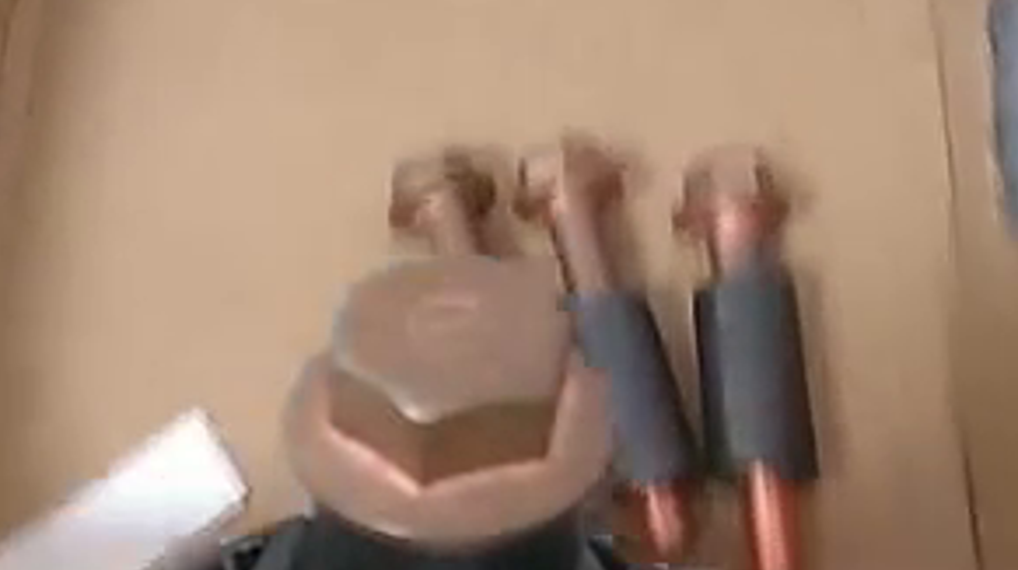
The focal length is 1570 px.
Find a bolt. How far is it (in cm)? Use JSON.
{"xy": [449, 347], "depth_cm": 11.0}
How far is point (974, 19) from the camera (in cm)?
27.9
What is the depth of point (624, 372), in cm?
26.9
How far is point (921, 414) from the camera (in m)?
0.28
